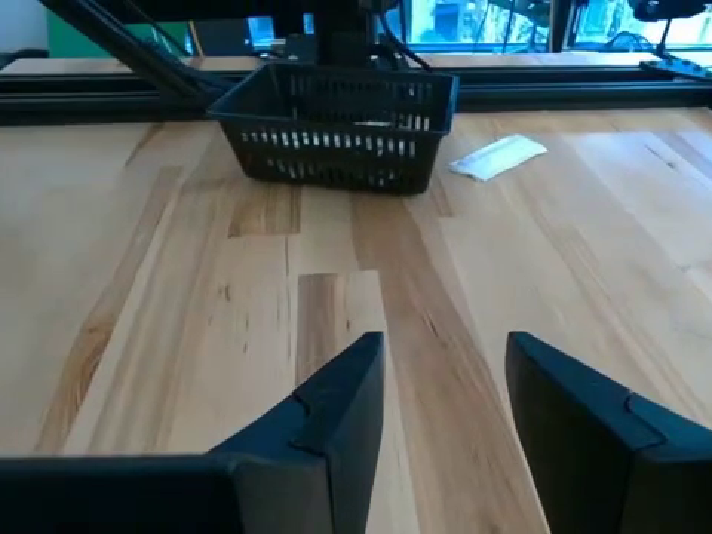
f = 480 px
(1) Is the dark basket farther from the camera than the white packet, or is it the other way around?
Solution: the white packet
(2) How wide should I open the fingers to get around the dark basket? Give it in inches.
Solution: about 5.8 inches
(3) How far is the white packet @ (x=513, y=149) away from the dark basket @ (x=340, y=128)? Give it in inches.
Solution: about 6.3 inches
